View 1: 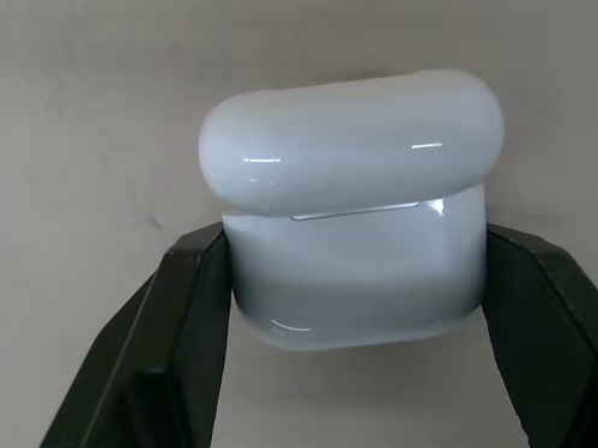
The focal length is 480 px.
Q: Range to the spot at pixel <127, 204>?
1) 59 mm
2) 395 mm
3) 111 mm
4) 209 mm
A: 3)
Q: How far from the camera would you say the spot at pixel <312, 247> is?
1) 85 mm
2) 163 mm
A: 1)
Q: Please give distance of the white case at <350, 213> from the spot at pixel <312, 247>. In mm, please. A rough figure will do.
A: 9 mm.
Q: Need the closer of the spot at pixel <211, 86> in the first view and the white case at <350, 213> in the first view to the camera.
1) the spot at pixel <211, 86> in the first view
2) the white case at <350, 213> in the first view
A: 2)
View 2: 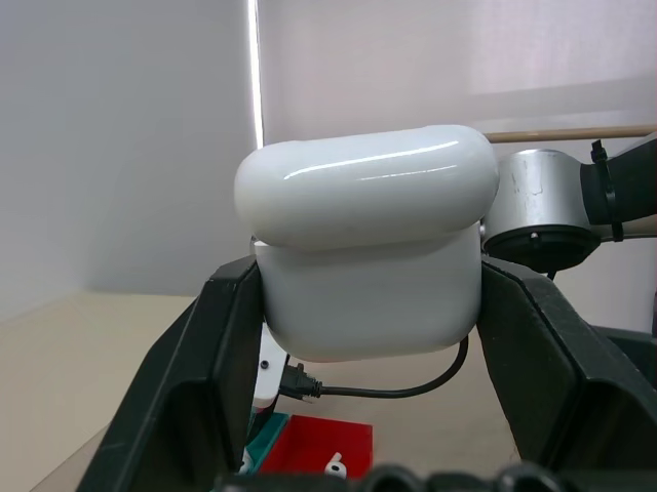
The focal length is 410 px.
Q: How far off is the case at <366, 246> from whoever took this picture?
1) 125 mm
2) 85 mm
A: 2)
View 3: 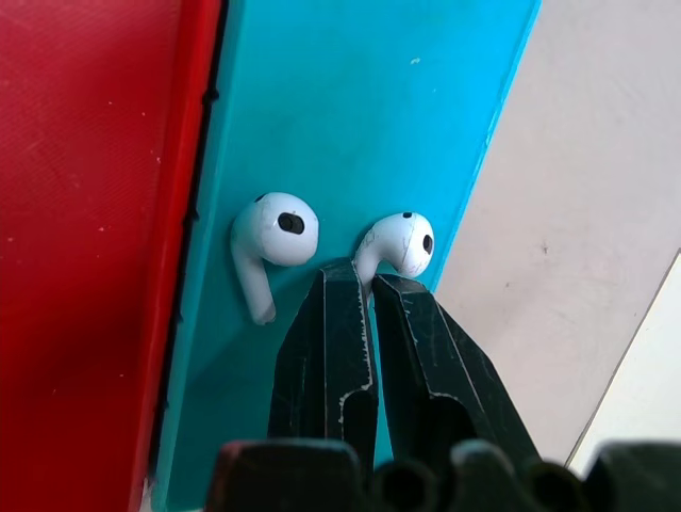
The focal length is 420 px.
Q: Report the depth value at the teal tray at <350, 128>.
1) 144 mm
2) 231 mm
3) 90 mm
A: 3)
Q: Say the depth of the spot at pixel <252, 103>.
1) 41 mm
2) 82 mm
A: 2)
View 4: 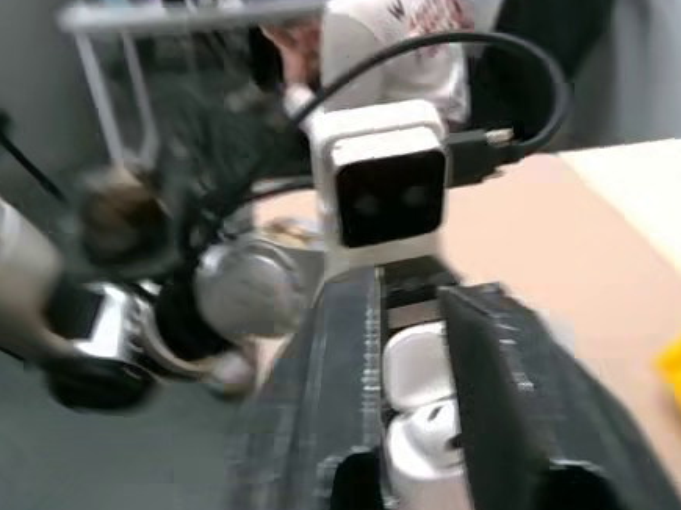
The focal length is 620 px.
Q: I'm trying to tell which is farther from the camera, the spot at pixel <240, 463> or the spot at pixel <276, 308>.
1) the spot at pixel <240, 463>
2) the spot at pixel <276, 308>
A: 2)
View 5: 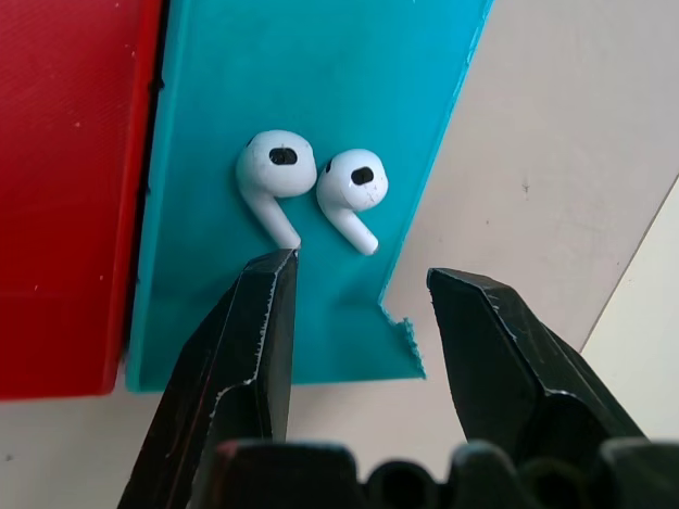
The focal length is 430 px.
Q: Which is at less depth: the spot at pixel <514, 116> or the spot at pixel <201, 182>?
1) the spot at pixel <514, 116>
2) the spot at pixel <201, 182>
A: 2)
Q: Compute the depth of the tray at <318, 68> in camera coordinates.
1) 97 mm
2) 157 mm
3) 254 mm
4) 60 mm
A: 1)
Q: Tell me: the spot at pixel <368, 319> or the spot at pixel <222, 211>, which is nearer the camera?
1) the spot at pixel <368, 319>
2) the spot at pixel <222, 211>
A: 2)
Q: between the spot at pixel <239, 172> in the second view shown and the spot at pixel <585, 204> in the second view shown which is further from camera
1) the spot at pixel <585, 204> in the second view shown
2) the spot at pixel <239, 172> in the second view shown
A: 1)
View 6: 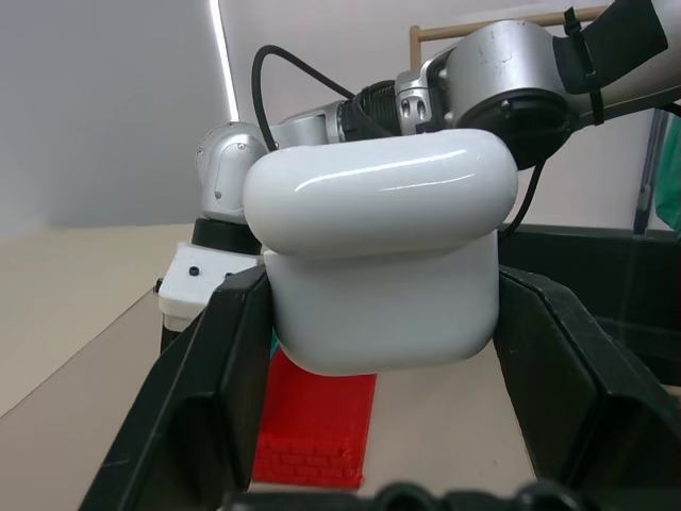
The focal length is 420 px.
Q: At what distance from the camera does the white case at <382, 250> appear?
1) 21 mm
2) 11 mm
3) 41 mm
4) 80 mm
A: 4)
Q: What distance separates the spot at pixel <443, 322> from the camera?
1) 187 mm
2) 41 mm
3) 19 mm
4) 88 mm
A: 4)
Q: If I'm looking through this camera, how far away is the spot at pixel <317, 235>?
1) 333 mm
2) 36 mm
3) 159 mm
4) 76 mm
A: 4)
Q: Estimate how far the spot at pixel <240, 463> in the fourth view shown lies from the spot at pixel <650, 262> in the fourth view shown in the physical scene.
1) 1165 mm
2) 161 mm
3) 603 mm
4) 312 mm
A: 3)
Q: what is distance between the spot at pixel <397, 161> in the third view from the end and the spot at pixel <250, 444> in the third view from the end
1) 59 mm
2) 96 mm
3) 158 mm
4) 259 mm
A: 3)
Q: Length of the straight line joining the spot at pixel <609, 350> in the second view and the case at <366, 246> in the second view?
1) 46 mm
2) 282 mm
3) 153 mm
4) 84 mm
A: 1)
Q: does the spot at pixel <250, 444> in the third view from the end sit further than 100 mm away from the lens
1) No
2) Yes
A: 1)
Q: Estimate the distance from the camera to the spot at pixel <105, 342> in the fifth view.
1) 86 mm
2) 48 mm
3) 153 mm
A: 1)
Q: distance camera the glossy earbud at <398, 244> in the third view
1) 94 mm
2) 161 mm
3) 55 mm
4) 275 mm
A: 1)
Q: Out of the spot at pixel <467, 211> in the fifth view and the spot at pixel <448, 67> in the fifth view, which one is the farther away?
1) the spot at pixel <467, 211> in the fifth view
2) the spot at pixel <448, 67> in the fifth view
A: 1)
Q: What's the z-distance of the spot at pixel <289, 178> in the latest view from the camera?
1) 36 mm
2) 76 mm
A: 2)
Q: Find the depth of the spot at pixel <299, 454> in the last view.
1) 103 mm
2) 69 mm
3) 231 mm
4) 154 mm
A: 3)
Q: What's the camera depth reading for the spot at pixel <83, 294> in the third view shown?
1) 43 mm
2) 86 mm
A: 2)
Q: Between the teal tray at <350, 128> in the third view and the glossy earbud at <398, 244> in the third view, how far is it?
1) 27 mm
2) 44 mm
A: 1)
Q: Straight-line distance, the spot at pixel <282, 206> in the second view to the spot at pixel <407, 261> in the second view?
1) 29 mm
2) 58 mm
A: 1)
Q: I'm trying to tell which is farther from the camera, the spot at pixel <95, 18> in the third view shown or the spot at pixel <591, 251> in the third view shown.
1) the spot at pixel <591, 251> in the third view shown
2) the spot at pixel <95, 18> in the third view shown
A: 1)
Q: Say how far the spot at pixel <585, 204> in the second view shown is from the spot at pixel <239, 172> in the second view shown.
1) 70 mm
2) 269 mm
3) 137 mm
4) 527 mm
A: 2)
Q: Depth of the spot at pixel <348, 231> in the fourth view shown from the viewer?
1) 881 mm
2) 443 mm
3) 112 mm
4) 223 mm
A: 4)
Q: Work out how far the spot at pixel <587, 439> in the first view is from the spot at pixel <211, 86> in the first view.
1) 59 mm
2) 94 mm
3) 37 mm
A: 2)
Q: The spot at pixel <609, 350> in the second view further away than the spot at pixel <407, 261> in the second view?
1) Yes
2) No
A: 2)
